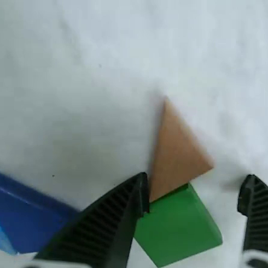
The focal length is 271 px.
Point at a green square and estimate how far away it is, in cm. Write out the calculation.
Pixel: (177, 224)
Endpoints: (142, 247), (208, 211)
Apparent size = √((208 - 142)² + (247 - 211)²) = 75 px
True size ≈ 3.6 cm
Distance = focal length × true size / apparent size = 271 × 3.6 / 75 = 13.0 cm
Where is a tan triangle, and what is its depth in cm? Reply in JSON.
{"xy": [175, 151], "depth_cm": 11.2}
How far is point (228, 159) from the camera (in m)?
0.116
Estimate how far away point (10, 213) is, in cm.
12.3
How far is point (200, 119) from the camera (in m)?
0.109
